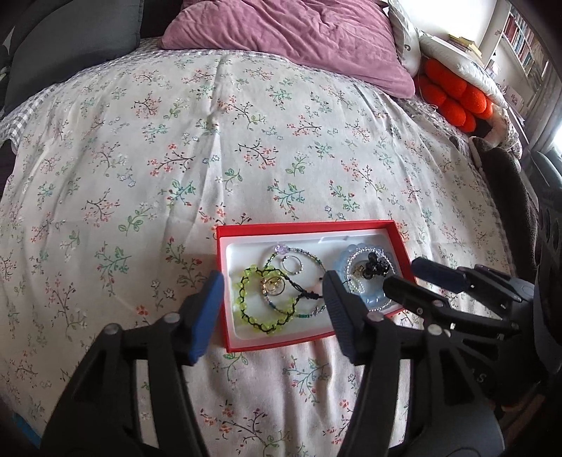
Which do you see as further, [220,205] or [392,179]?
[392,179]

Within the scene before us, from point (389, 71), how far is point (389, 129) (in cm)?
34.9

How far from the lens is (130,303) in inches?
6.08

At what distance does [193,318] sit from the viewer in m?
0.074

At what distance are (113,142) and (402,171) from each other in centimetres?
48.4

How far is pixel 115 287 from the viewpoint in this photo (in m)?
0.157

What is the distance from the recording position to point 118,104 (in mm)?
266

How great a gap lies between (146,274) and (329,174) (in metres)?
0.257

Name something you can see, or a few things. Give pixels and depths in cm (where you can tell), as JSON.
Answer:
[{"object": "green bead bracelet", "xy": [246, 311]}, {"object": "thin beaded necklace", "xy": [306, 251]}, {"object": "orange cushion", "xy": [453, 95]}, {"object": "red box", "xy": [246, 230], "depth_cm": 17.0}, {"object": "dark blanket", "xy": [506, 183]}, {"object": "purple pillow", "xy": [288, 39], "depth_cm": 43.0}]

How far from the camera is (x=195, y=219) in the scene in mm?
210

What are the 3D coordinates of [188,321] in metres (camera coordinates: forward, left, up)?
(0.072, 0.032, -0.038)

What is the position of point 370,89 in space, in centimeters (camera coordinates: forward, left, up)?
(45.7, -26.6, 35.6)

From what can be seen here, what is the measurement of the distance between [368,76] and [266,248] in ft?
2.148

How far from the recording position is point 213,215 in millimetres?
220

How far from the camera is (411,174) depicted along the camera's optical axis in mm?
340

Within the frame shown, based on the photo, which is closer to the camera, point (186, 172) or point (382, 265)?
point (382, 265)

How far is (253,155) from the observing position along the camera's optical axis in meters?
0.274
